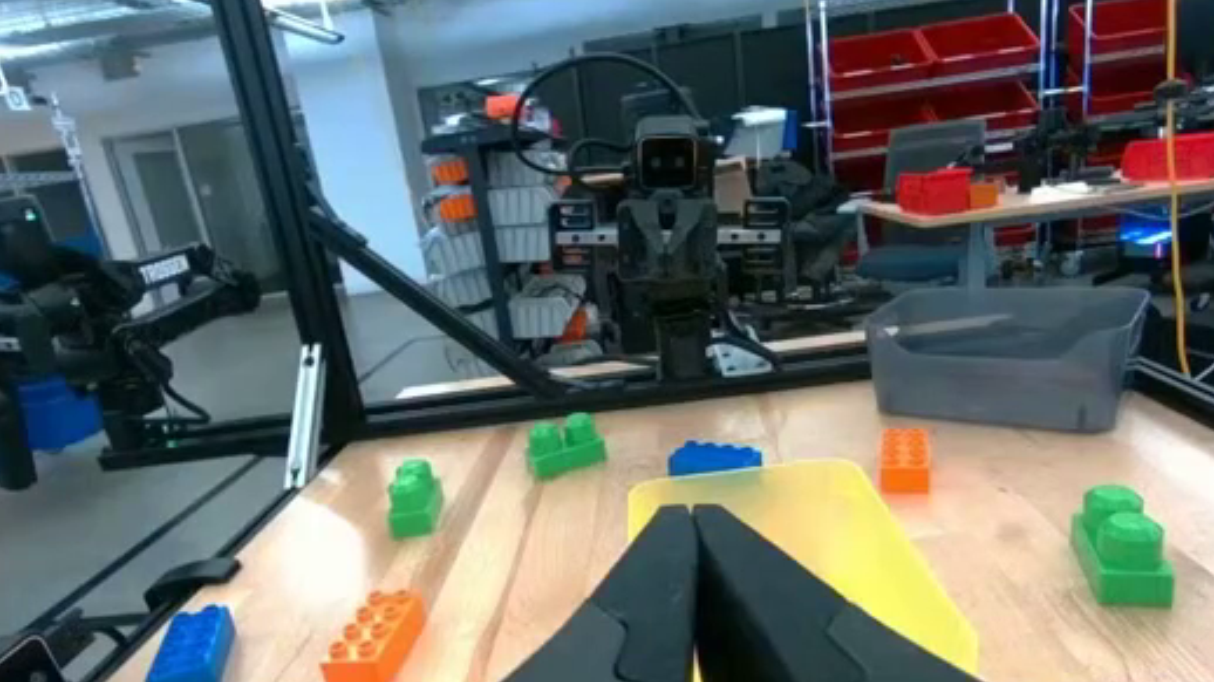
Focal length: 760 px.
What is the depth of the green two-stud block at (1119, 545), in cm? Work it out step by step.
Physical span ~ 6.3 cm
Endpoints: (1103, 485), (1135, 603)
Span in pixels = sqrt((1135 - 1103)**2 + (603 - 485)**2) = 122 px
Distance = focal length * physical span / span in pixels = 760 * 6.3 / 122 = 39.2 cm
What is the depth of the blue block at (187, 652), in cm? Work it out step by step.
Physical span ~ 3.7 cm
Endpoints: (163, 645), (226, 664)
Span in pixels = sqrt((226 - 163)**2 + (664 - 645)**2) = 66 px
Distance = focal length * physical span / span in pixels = 760 * 3.7 / 66 = 42.6 cm
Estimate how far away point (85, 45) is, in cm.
413.1
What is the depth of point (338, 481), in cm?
67.9
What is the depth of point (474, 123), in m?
2.580
